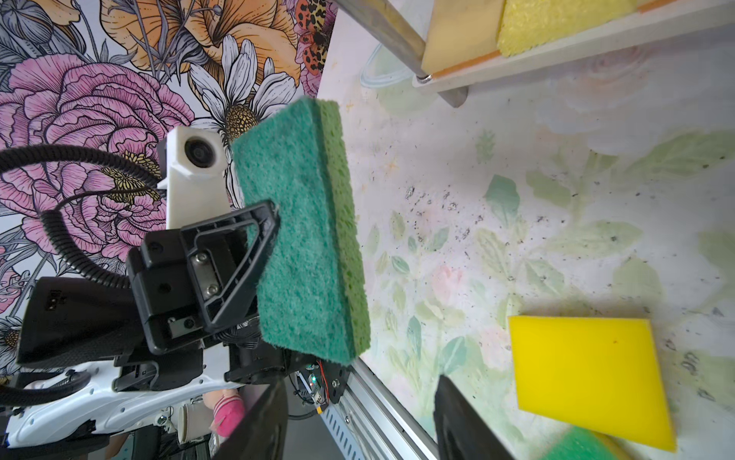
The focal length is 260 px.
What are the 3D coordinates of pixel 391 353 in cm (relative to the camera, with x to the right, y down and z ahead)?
(4.2, 14.3, 35.0)

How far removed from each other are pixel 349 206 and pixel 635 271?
223mm

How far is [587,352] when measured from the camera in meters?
0.185

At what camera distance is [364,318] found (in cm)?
12.5

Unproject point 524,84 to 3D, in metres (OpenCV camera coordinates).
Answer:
(0.166, -0.147, 0.260)

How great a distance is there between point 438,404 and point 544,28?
0.236 meters

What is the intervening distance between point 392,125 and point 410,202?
12.8 centimetres

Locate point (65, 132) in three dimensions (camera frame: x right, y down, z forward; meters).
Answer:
(-0.483, -0.165, 0.420)

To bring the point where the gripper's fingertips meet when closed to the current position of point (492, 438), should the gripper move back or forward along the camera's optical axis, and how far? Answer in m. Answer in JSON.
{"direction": "back", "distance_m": 0.029}

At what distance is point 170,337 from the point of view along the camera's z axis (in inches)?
6.13

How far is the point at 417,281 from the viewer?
331mm

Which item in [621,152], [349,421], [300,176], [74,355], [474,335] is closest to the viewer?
[300,176]

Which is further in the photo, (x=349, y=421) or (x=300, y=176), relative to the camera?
(x=349, y=421)

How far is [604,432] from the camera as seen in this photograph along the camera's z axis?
17.4cm

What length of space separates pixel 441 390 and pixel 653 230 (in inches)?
8.49

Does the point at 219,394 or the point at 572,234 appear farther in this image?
the point at 219,394

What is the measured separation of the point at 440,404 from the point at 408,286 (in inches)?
10.17

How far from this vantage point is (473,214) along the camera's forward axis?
286 mm

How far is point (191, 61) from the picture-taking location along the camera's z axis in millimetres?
486

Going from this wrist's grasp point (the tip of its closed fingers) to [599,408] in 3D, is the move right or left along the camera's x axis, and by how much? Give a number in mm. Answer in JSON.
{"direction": "right", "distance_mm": 164}

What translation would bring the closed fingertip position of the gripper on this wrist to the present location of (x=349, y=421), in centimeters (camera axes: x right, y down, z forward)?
(-1.8, 20.9, 30.1)

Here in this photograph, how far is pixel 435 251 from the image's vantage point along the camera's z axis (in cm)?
31.6

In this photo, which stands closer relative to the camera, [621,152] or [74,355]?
[74,355]

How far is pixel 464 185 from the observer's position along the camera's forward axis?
11.67 inches

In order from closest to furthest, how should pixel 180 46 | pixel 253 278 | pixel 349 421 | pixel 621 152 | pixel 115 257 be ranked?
1. pixel 253 278
2. pixel 621 152
3. pixel 349 421
4. pixel 180 46
5. pixel 115 257

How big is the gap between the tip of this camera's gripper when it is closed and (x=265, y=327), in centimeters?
8.3
